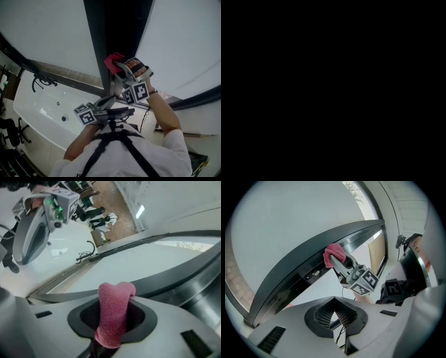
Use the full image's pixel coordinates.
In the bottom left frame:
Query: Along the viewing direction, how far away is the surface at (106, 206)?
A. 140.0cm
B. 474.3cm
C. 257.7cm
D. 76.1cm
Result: C. 257.7cm
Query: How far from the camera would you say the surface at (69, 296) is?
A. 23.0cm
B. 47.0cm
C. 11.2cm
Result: A. 23.0cm
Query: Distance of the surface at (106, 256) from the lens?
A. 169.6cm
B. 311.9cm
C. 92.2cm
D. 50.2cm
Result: A. 169.6cm
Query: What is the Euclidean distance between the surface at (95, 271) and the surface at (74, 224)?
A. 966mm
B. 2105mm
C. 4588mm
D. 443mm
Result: A. 966mm
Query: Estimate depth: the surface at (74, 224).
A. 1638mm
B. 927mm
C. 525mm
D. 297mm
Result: B. 927mm
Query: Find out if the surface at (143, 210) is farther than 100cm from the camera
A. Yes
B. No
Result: A. Yes
